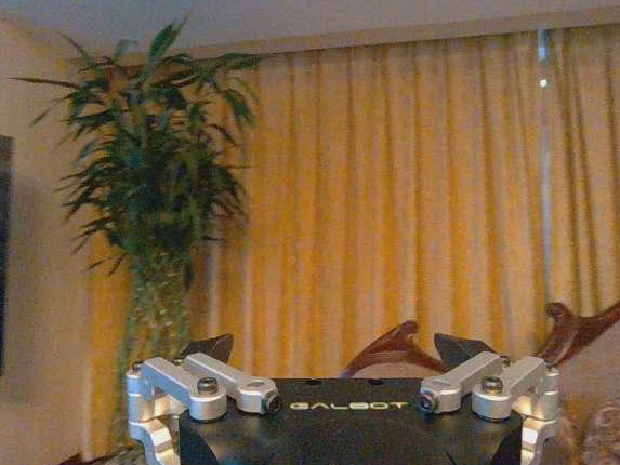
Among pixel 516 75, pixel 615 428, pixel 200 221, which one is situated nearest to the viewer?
pixel 615 428

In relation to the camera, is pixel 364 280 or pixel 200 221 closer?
pixel 200 221

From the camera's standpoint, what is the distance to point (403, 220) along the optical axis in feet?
7.349

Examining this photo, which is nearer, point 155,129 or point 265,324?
point 155,129

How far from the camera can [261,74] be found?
8.123ft

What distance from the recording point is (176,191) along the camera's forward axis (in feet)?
5.565

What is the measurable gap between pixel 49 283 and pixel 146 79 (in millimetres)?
1239

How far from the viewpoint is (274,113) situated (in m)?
2.436

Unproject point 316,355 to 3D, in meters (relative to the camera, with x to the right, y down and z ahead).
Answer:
(0.035, 0.659, 2.267)

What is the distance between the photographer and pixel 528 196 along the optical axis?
213.5cm

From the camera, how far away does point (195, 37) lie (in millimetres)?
2193

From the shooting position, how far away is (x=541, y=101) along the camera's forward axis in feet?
7.188

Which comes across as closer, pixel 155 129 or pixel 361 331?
pixel 155 129

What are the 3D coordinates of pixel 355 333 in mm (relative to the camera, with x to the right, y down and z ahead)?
(240, 535, 2236)

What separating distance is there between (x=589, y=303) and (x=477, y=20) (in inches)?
58.59

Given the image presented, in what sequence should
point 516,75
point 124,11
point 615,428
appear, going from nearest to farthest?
point 615,428 < point 124,11 < point 516,75

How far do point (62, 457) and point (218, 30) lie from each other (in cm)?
238.7

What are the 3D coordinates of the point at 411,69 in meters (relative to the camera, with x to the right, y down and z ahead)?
(0.553, -0.884, 2.325)

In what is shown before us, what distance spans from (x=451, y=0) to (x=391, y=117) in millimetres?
618

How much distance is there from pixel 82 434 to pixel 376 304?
182.3 cm

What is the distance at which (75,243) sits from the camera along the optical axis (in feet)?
7.757

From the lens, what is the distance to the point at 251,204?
240.0 centimetres

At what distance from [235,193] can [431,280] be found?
3.562ft
